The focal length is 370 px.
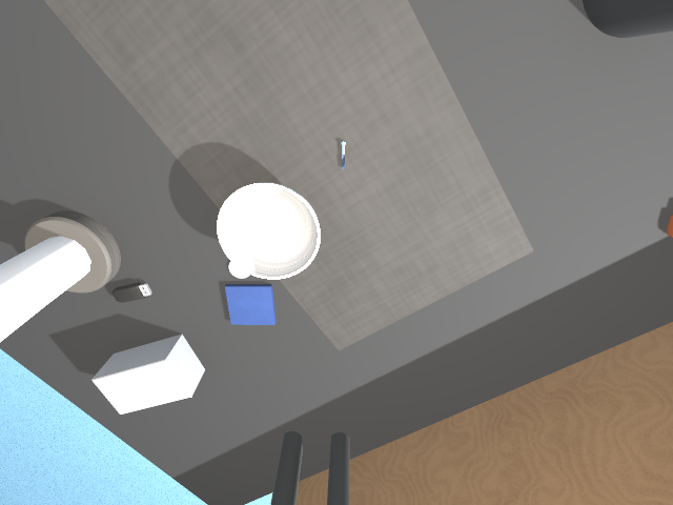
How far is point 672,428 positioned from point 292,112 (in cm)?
59.2

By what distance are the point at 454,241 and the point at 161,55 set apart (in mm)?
325

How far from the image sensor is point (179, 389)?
1.399ft

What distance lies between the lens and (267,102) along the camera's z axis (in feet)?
1.092

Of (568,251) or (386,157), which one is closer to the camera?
(386,157)

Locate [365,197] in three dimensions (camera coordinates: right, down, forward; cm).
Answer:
(2.9, -5.5, 36.7)

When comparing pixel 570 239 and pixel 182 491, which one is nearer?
pixel 570 239

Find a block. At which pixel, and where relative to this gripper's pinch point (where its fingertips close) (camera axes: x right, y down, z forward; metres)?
(149,375), offset (-0.205, 0.076, 0.295)

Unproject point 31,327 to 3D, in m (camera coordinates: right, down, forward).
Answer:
(-0.377, 0.093, 0.454)

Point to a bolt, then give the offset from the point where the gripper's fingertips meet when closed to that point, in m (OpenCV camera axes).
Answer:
(343, 154), offset (0.013, -0.155, 0.223)

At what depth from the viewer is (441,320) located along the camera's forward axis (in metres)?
0.428

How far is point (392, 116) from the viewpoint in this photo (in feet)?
1.095

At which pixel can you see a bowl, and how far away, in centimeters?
[268, 230], 38.2 centimeters

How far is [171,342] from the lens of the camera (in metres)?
0.439

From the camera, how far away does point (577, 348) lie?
1.438ft

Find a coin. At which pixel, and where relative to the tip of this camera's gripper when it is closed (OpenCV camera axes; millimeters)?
(237, 271), offset (-103, -41, 285)

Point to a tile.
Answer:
(250, 304)

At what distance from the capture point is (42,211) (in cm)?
38.7

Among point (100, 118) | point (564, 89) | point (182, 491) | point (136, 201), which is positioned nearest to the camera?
point (564, 89)

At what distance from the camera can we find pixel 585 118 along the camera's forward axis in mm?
329

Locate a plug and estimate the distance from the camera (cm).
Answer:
(131, 293), 41.6 cm

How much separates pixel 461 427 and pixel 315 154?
541mm

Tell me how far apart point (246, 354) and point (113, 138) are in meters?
0.278
